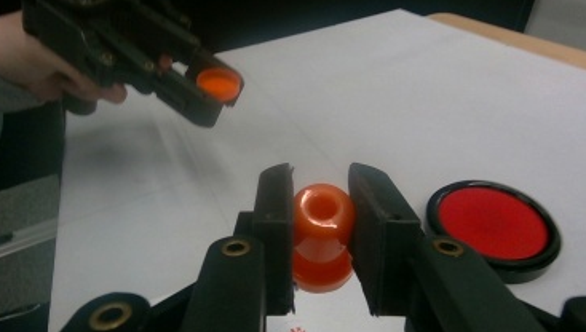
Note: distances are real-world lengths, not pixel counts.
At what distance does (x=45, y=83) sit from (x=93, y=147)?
0.09 m

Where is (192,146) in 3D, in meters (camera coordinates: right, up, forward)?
(-0.089, 0.018, 0.305)

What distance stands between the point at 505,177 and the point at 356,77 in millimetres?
194

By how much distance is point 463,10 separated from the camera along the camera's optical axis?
3.415ft

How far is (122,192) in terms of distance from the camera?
0.866ft

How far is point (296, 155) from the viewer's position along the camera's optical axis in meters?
0.28

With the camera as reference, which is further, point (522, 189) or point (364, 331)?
point (522, 189)

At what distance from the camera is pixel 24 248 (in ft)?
3.83

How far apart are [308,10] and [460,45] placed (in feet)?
1.00

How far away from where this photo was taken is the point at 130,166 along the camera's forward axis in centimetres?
28.8

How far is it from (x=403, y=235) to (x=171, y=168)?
9.72 inches

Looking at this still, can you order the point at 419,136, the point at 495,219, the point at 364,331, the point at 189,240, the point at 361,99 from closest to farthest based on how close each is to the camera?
1. the point at 364,331
2. the point at 495,219
3. the point at 189,240
4. the point at 419,136
5. the point at 361,99

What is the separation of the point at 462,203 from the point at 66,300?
23.9 centimetres

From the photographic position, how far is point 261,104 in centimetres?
35.4

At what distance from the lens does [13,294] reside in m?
1.03

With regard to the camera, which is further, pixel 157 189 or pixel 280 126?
pixel 280 126

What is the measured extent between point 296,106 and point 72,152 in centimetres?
21.1

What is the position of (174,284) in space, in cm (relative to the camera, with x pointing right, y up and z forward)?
(-6.8, -6.8, 19.6)

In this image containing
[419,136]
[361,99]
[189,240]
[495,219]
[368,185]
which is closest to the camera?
[368,185]

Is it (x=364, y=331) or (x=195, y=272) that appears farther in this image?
(x=195, y=272)

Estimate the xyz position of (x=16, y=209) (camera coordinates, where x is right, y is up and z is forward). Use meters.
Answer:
(-1.063, -0.169, 1.312)

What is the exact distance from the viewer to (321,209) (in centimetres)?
8.4

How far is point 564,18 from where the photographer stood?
135.4 centimetres
